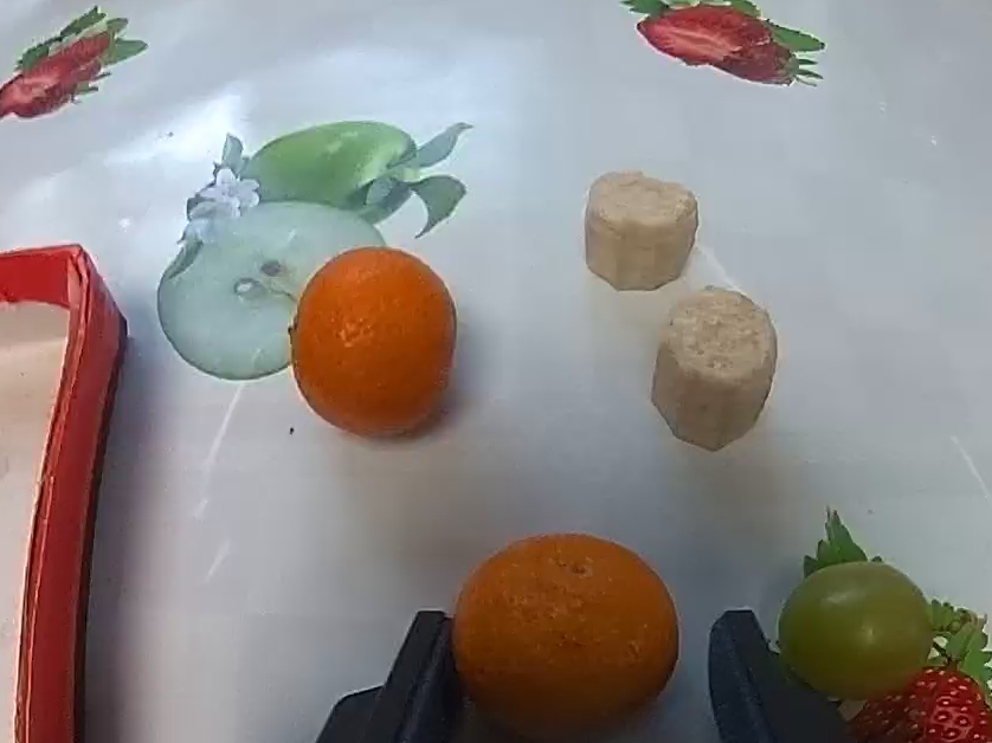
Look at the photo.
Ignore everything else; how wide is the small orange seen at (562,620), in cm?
Roughly 3.5cm.
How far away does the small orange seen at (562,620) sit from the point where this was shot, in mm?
It's about 104mm away.
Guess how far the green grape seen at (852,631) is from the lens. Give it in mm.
It's about 116mm away.
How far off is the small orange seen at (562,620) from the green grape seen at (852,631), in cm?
The distance is about 5.1cm.
